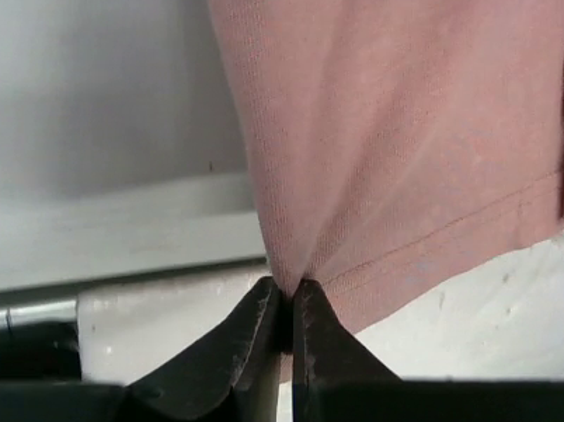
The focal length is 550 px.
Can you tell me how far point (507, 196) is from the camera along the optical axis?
212mm

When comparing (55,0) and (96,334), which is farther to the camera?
(96,334)

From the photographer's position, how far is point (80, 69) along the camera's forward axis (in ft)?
0.463

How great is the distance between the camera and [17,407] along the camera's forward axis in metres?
0.033

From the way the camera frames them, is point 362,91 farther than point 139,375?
No

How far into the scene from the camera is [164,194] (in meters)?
0.174

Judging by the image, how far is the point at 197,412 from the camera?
2.37 inches

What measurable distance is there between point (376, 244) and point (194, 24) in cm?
9.3

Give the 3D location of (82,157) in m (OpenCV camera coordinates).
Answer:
(-0.056, -0.015, 0.156)

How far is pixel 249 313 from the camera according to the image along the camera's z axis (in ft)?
0.375

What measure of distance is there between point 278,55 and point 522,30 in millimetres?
87

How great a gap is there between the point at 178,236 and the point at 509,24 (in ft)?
0.421

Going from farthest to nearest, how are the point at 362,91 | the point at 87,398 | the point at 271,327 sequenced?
the point at 362,91 > the point at 271,327 > the point at 87,398

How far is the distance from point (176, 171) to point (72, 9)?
55mm

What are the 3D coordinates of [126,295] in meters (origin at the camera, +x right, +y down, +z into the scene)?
(-0.054, 0.029, 0.193)

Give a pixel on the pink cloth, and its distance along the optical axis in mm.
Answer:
(430, 91), 170 mm

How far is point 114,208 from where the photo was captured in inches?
6.71

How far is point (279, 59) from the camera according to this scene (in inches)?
5.84
